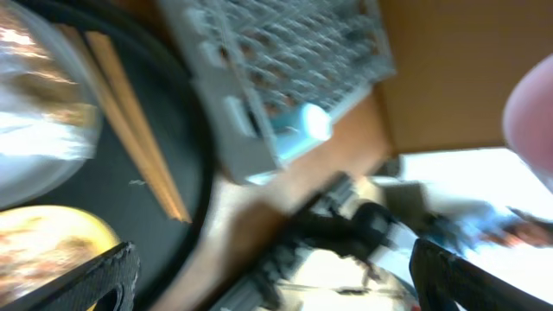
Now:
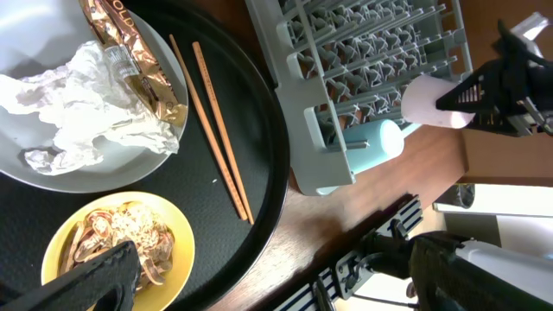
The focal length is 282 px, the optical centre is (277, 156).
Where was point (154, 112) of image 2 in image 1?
[54, 115]
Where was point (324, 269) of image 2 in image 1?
[264, 256]
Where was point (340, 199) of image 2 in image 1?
[275, 185]
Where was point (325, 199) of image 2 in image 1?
[260, 186]
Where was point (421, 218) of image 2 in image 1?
[352, 192]
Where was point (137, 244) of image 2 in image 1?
[49, 263]
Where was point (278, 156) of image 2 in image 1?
[206, 149]
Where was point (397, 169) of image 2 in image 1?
[328, 150]
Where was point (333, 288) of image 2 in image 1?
[274, 272]
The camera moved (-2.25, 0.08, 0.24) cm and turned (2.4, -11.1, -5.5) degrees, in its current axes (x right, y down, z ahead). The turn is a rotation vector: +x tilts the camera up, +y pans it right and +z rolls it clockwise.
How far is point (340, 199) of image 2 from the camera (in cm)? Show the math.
Match in image 1: (275, 185)
Lens distortion: small
Corrected for the turn = (275, 185) rotated by (-2.4, 11.1, 5.5) degrees = (327, 200)
Disparity in x = 327 - 340 = -13 px
Pixels from centre = 327 - 277 = 50 px
Depth = (focal length * move right - pixels from centre * move ahead) / disparity = (282 * (-2.25) - 50 * 0.24) / (-13) = (-634.5 - 12) / (-13) = -646.5 / (-13) = 49.7 cm
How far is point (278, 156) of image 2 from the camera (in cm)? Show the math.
Match in image 1: (206, 149)
Lens distortion: small
Corrected for the turn = (206, 149) rotated by (-2.4, 11.1, 5.5) degrees = (262, 157)
Disparity in x = 262 - 278 = -16 px
Pixels from centre = 262 - 277 = -15 px
Depth = (focal length * move right - pixels from centre * move ahead) / disparity = (282 * (-2.25) - (-15) * 0.24) / (-16) = (-634.5 - (-3.6)) / (-16) = -630.9 / (-16) = 39.4 cm
